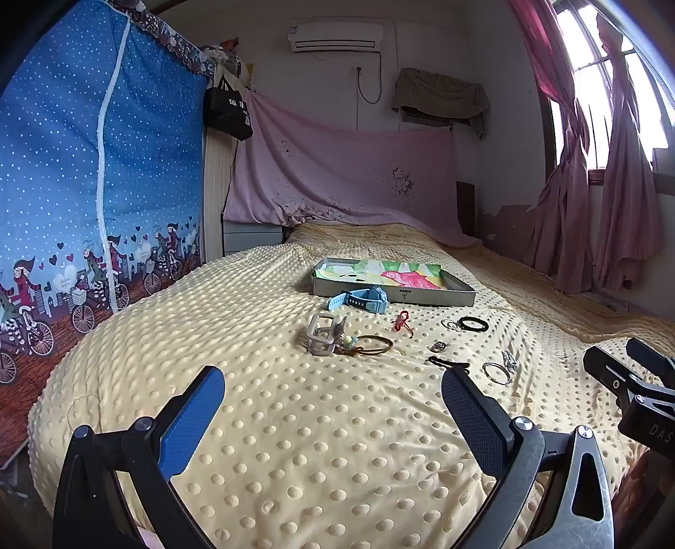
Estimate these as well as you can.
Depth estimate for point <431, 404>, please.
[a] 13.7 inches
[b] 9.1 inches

b

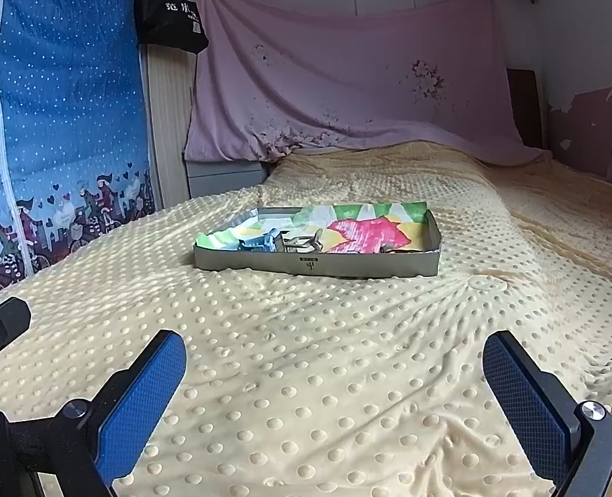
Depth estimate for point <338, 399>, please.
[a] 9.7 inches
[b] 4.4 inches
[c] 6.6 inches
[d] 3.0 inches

a

